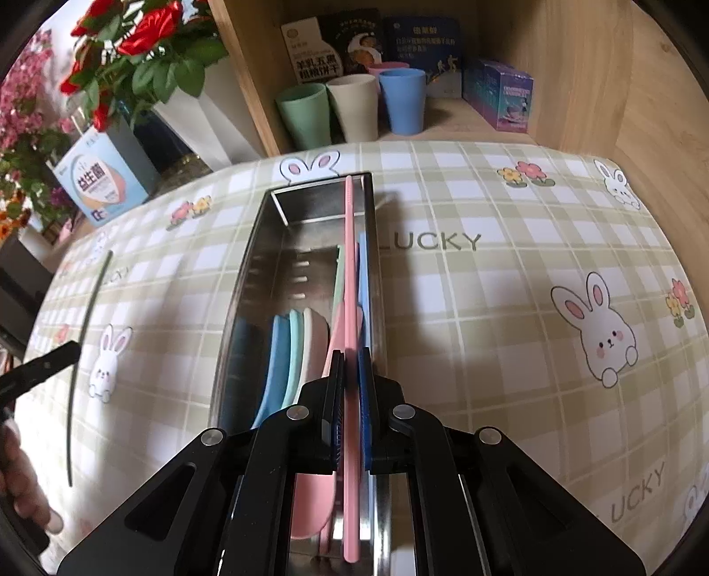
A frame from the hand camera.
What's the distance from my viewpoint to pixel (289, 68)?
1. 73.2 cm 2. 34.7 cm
2
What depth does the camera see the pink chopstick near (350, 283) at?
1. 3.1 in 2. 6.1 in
2
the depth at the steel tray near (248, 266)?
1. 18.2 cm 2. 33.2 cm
1
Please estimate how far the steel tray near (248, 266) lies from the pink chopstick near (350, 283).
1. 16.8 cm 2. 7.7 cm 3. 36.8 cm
2
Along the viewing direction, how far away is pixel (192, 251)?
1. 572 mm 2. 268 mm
2
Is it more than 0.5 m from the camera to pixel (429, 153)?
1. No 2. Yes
1
